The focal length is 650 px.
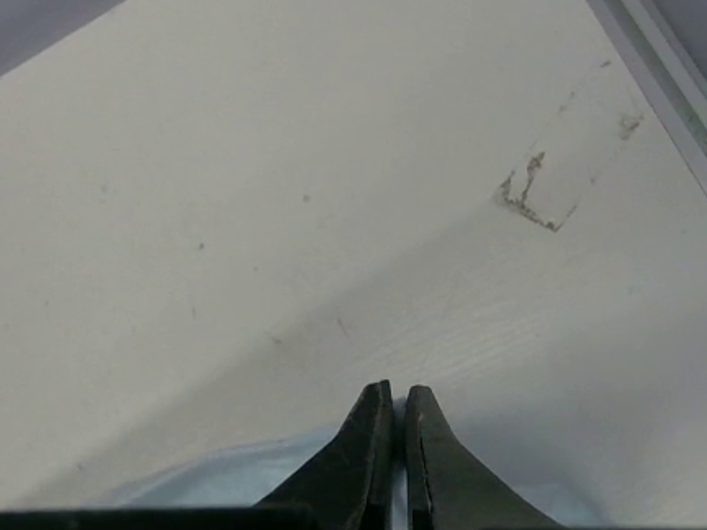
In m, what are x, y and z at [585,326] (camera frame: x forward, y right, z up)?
(0.359, 0.133, -0.035)

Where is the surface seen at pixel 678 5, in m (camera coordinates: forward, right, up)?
(0.396, 0.201, 0.161)

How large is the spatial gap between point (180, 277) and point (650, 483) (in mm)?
310

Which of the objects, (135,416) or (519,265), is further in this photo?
(135,416)

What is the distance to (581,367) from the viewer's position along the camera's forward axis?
0.35 metres

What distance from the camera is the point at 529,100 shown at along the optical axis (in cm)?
39.3

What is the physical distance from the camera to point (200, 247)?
425 mm

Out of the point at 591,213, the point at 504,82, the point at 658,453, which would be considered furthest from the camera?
the point at 504,82

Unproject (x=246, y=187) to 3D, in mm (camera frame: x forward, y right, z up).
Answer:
(426, -68, 49)

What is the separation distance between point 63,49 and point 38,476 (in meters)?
0.29

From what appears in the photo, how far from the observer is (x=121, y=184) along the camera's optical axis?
44.7cm

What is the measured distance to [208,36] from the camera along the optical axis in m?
0.45

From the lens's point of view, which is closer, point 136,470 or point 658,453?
point 658,453

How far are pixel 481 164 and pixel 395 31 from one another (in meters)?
0.10

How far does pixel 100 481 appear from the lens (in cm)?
41.1

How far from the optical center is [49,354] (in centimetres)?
43.6

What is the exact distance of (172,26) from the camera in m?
0.46

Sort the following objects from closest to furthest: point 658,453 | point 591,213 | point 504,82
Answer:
point 658,453 → point 591,213 → point 504,82

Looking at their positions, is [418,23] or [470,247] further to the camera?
[418,23]

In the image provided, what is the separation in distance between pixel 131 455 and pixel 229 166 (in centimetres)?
19.5

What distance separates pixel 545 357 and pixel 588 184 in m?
0.10

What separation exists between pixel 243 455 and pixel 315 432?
0.157 ft

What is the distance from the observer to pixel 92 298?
43.6 cm
